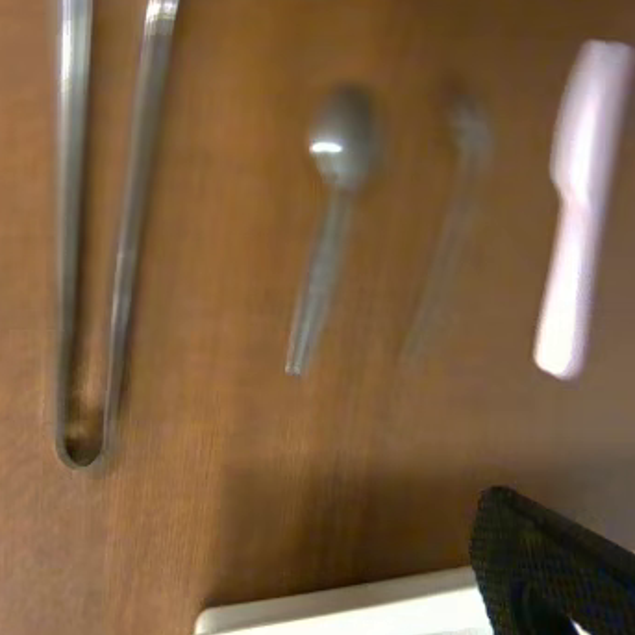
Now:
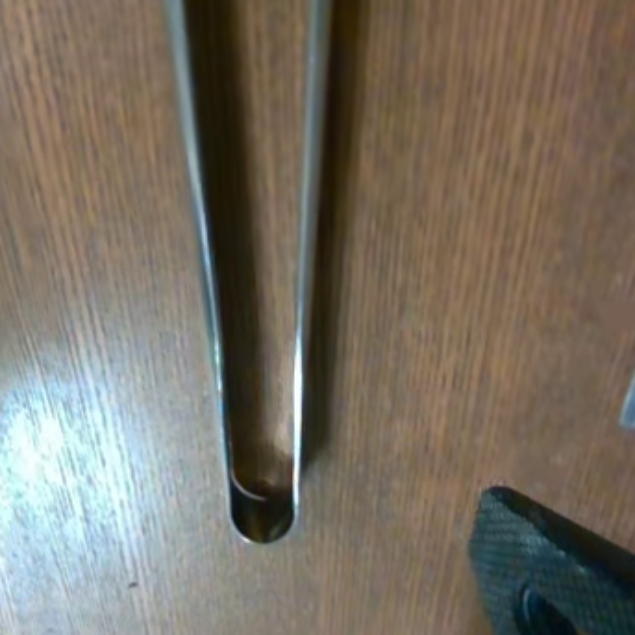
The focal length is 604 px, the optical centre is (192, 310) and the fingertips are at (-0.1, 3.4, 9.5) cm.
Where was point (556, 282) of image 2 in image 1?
[253, 278]
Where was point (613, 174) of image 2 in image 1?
[276, 220]
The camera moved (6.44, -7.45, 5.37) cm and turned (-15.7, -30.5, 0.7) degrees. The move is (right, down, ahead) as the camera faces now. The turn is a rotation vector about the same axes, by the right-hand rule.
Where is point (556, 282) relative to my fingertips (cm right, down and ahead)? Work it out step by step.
Same point in image 1: (253, 278)
Lens distortion: small
Without the rotation = (253, 278) rotated by (15.7, 30.5, -0.7) degrees = (654, 67)
Disparity in y = 67 − 282 = -215 px
Pixels from centre = 67 − 310 = -243 px
Depth = (focal length × move down − pixels from centre × move ahead) ÷ disparity = (604 × (-7.45) − (-243) × 5.37) ÷ (-215) = (-4499.8 − (-1304.91)) ÷ (-215) = -3194.89 ÷ (-215) = 14.9 cm
Right of the camera = (x − centre x) × depth ÷ focal length = (556 − 192) × 14.9 ÷ 604 = 9.0 cm
Down from the camera = (y − centre y) × depth ÷ focal length = (282 − 310) × 14.9 ÷ 604 = -0.7 cm
From the fingertips = (right, down, depth) − fingertips = (9.0, -0.7, 14.9) − (-0.1, 3.4, 9.5) = (9.1, -4.1, 5.4) cm
If I closed now, would that point be between the fingertips? no
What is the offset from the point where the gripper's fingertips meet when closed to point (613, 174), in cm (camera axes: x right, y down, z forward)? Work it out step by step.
Same point in image 1: (276, 220)
Lens distortion: small
Without the rotation = (276, 220) rotated by (15.7, 30.5, -0.7) degrees = (703, -23)
Disparity in y = -23 − 174 = -197 px
Pixels from centre = -23 − 310 = -333 px
Depth = (focal length × move down − pixels from centre × move ahead) ÷ disparity = (604 × (-7.45) − (-333) × 5.37) ÷ (-197) = (-4499.8 − (-1788.21)) ÷ (-197) = -2711.59 ÷ (-197) = 13.8 cm
Right of the camera ≈ 9.8 cm
Down from the camera ≈ -3.1 cm
From the fingertips = (right, down, depth) − fingertips = (9.8, -3.1, 13.8) − (-0.1, 3.4, 9.5) = (9.9, -6.5, 4.3) cm
If I closed now, would that point be between the fingertips? no
